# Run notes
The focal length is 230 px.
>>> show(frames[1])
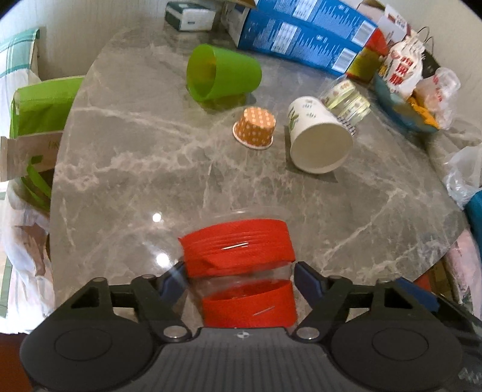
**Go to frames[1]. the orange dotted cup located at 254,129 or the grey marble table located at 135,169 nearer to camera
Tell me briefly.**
It's the grey marble table.

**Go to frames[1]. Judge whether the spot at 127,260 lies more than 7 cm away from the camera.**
Yep.

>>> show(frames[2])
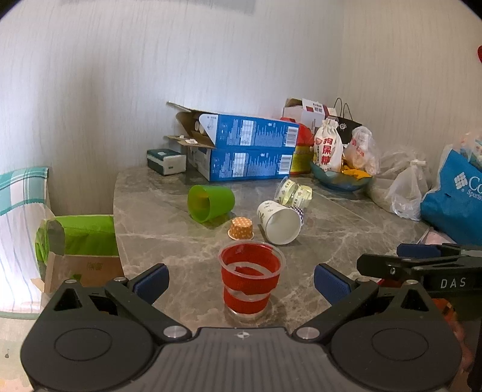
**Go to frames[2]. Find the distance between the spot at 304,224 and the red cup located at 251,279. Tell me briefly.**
Roughly 29.6 cm.

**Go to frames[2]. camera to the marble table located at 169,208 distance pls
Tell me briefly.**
Approximately 47.5 cm.

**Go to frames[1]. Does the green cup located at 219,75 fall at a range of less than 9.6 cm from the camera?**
Nope.

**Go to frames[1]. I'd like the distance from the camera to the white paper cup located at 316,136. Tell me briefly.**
Roughly 19.9 cm from the viewpoint.

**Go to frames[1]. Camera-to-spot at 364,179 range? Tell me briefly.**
27.0 cm, roughly.

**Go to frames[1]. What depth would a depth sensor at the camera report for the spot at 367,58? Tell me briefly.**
Somewhere near 44.2 cm.

